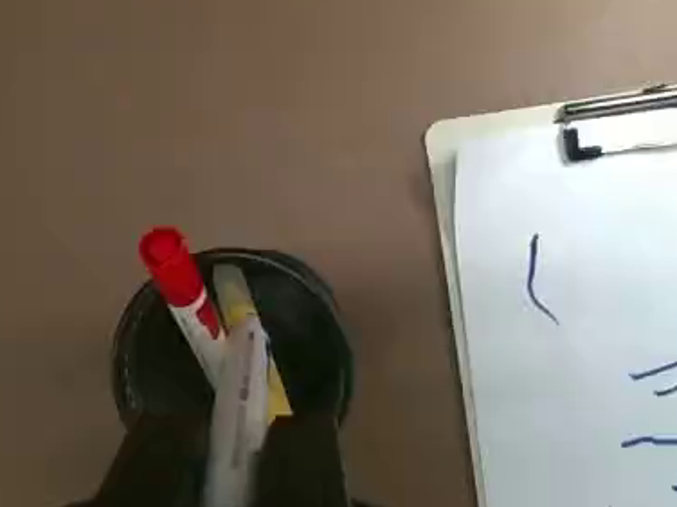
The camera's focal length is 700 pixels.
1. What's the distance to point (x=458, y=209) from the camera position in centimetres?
34.3 cm.
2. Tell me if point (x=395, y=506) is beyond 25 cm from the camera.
Yes.
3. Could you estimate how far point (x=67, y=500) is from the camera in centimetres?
35.3 cm.
